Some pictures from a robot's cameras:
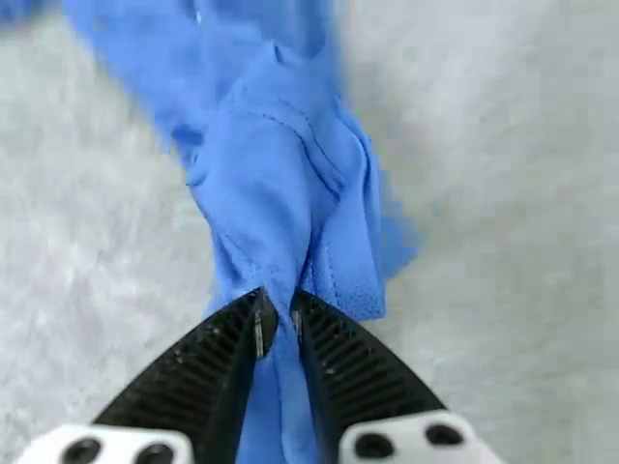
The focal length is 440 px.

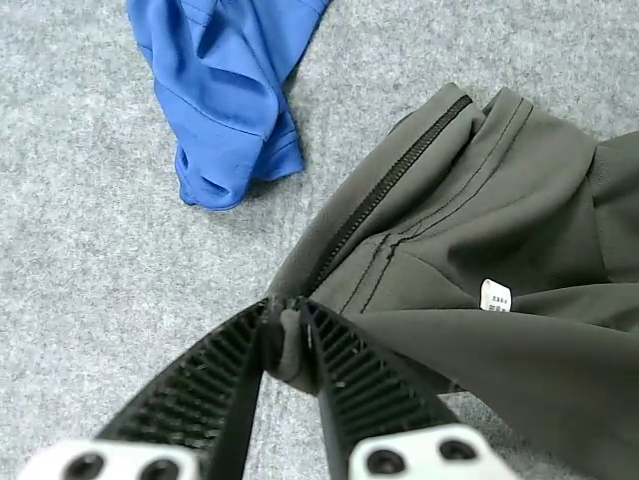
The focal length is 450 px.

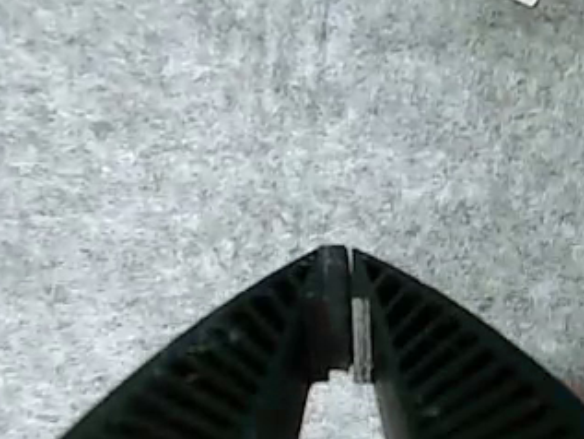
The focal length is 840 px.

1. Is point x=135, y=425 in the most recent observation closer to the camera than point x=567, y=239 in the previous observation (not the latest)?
yep
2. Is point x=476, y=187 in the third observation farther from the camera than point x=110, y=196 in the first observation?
nope
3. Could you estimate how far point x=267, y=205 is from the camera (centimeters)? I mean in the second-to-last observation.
28.3
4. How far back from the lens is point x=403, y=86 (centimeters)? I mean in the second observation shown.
26.5
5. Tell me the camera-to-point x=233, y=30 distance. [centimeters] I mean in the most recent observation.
16.2
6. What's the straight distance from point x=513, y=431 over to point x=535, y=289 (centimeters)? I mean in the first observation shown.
7.6
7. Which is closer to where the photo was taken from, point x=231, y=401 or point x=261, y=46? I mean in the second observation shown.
point x=231, y=401
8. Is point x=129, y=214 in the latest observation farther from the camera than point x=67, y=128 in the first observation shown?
nope
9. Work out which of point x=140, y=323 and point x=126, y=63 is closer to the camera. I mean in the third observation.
point x=126, y=63
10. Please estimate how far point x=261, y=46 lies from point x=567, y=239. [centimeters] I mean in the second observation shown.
19.2
